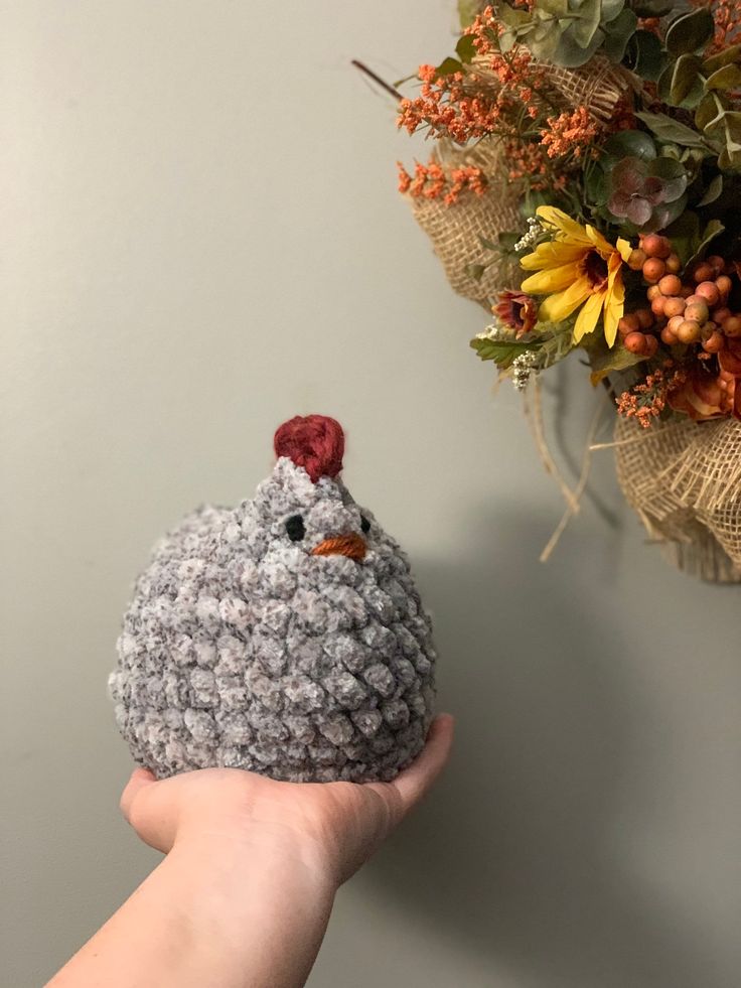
Find the distance between the red crocheted comb seen at (312,444) and the camera. Use centimeters.
60.4 cm
How wide should I open the fingers to get around the red crocheted comb seen at (312,444) in centimeters?
2.5 cm
